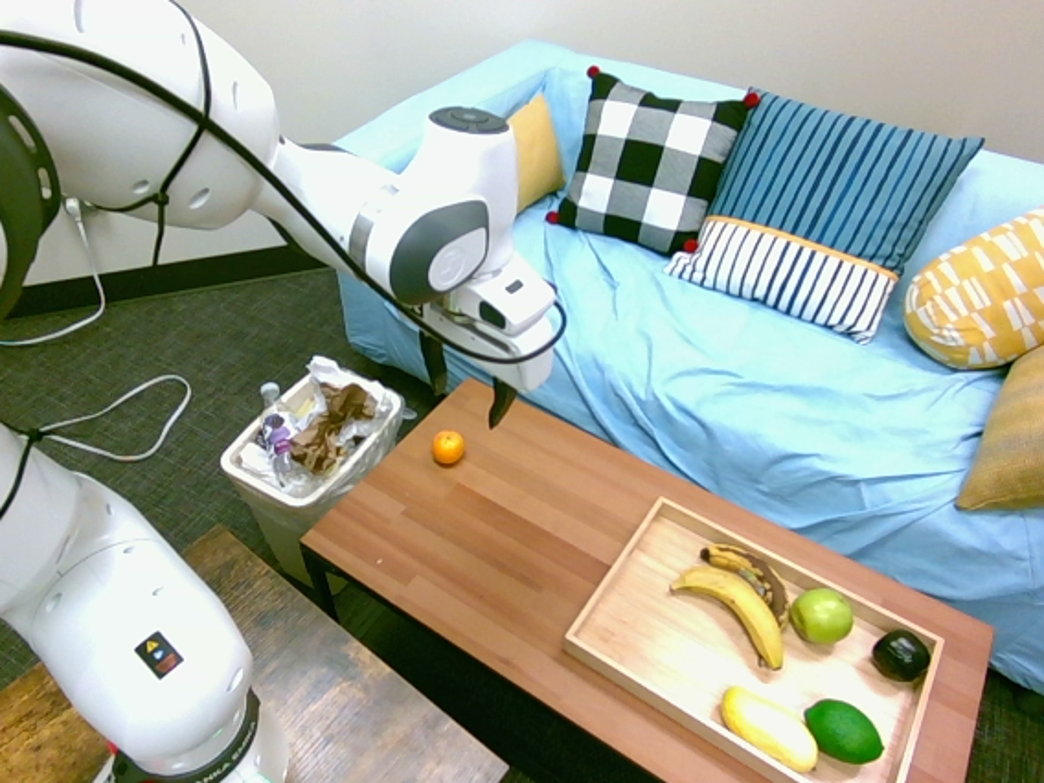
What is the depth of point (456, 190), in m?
0.602
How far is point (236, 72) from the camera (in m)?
0.389
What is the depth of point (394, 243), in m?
0.591
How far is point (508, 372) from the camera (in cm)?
77.1
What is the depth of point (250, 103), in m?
0.385
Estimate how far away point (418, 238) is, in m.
0.584
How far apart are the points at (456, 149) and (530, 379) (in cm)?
24.2
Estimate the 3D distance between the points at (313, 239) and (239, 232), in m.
0.231
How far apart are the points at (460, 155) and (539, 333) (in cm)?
19.4
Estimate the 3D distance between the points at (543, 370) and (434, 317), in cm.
13.7
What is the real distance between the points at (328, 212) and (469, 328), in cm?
20.8
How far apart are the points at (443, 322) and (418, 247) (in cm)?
21.5
